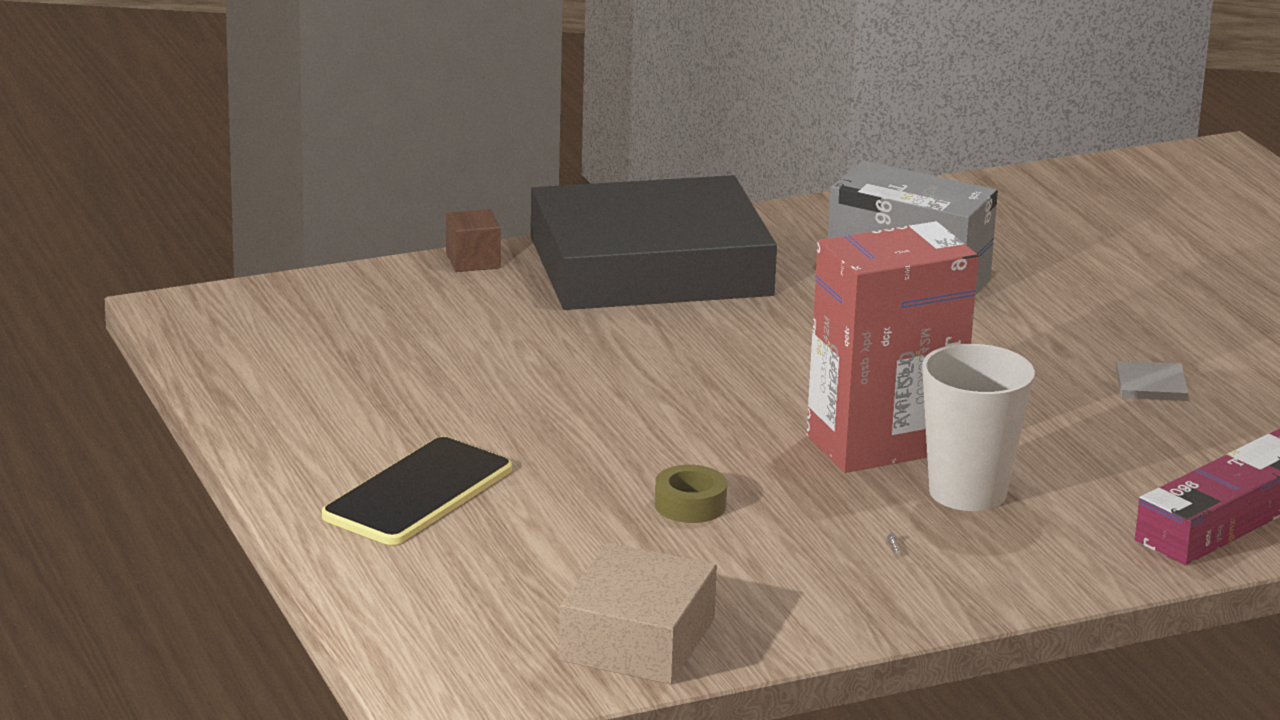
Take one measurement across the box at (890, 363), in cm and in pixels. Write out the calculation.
Actual size: about 17.2 cm
Opposite edges: (885, 464), (899, 227)
Size in the image = sqrt((899 - 885)^2 + (464 - 227)^2) = 237 px
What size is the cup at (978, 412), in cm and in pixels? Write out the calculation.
Actual size: about 11.8 cm
Opposite edges: (978, 344), (978, 510)
Size in the image = 510 - 344 = 166 px
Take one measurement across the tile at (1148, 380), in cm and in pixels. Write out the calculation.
Actual size: about 5.1 cm
Opposite edges: (1118, 379), (1185, 382)
Size in the image = sqrt((1185 - 1118)^2 + (382 - 379)^2) = 67 px
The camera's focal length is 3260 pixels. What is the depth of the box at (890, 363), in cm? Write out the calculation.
Depth = focal length * actual size / size in the image = 3260 * 17.2 / 237 = 236.6 cm
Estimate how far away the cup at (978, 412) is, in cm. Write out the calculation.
Depth = focal length * actual size / size in the image = 3260 * 11.8 / 166 = 231.7 cm
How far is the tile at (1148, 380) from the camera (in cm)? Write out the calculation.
Depth = focal length * actual size / size in the image = 3260 * 5.1 / 67 = 248.1 cm
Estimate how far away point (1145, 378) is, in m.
2.476
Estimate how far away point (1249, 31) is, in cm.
526.8
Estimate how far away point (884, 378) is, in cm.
231.9
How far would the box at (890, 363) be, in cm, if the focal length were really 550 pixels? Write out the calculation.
Depth = focal length * actual size / size in the image = 550 * 17.2 / 237 = 39.9 cm
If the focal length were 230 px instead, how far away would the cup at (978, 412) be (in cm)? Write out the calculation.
Depth = focal length * actual size / size in the image = 230 * 11.8 / 166 = 16.3 cm
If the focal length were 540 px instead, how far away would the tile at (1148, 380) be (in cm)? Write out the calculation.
Depth = focal length * actual size / size in the image = 540 * 5.1 / 67 = 41.1 cm
